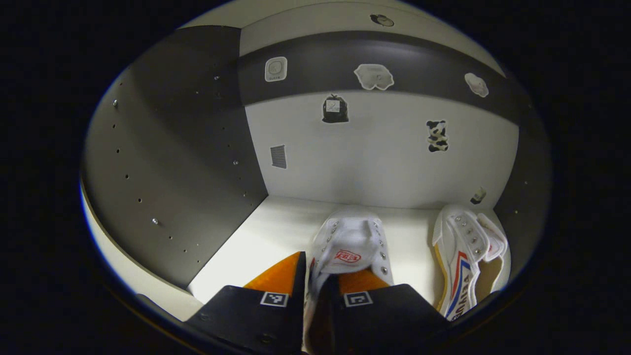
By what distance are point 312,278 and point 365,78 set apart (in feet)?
0.771

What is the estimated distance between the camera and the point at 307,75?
158mm

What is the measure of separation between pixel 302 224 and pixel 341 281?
166 millimetres

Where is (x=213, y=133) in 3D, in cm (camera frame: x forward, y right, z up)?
(17.3, -13.7, 7.0)

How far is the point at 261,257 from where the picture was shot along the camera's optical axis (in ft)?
0.612

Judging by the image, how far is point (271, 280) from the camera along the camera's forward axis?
8.0 cm

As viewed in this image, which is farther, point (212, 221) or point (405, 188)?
point (405, 188)

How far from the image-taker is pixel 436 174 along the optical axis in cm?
18.1

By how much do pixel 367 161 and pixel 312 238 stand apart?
14.8cm

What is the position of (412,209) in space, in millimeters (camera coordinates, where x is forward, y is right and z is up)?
(233, 170, -60)

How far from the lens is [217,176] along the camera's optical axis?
19.2cm

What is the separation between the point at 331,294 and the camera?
69mm

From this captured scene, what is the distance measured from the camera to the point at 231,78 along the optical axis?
0.168 meters

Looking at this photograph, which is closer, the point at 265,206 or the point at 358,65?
the point at 358,65

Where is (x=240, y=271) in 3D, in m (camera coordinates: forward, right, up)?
(0.160, -0.101, -0.142)

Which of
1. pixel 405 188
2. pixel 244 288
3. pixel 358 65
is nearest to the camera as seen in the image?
pixel 244 288

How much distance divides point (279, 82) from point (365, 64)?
0.376ft

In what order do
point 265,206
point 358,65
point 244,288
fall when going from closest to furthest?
point 244,288, point 358,65, point 265,206

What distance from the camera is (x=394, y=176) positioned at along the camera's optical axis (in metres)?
0.207

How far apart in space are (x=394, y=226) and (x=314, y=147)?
0.185 metres

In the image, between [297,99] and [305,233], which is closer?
[297,99]

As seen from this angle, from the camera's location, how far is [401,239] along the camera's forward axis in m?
0.190

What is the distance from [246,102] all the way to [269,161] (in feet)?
0.393
